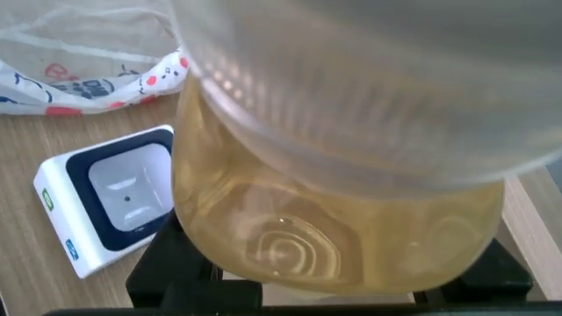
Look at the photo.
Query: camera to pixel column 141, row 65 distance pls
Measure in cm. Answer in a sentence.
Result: The estimated depth of pixel column 141, row 65 from the camera is 37.0 cm.
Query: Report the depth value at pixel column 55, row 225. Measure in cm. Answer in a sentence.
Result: From the viewpoint of this photo, pixel column 55, row 225 is 24.6 cm away.
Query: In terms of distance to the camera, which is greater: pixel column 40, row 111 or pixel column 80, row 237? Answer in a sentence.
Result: Comparing pixel column 40, row 111 with pixel column 80, row 237, the object at greater depth is pixel column 40, row 111.
